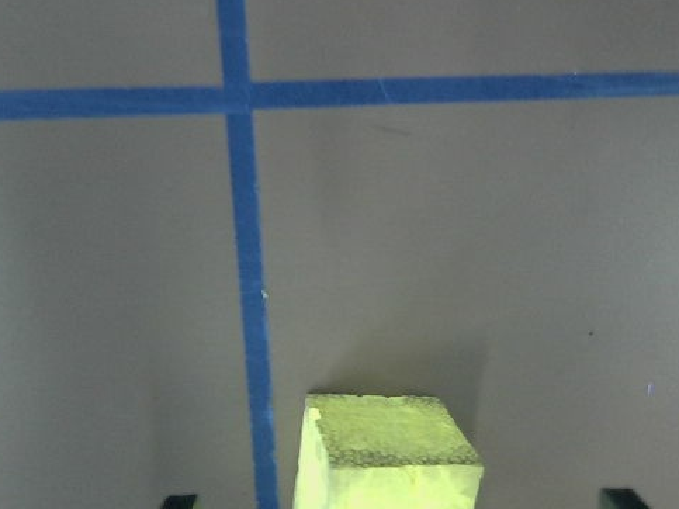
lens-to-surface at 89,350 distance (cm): 26
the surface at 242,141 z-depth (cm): 25
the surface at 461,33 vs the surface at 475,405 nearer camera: surface at 461,33
